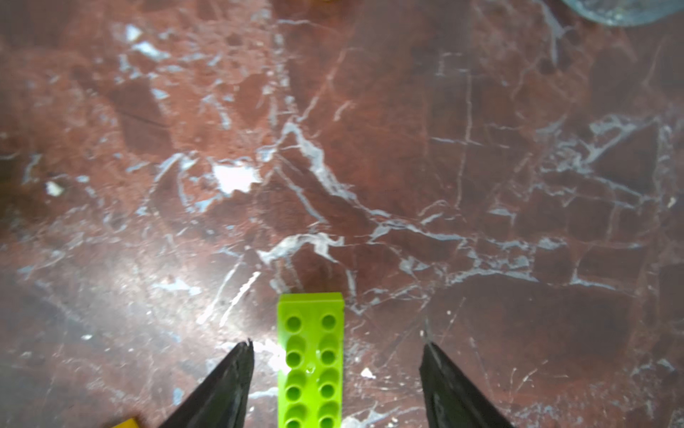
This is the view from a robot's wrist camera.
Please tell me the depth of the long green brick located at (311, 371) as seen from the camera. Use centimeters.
11.6

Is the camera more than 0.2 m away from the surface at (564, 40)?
No.

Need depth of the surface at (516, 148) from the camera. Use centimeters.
13.0

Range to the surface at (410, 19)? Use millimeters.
118

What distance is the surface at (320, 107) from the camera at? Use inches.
4.6

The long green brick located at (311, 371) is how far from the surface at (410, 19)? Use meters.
0.167

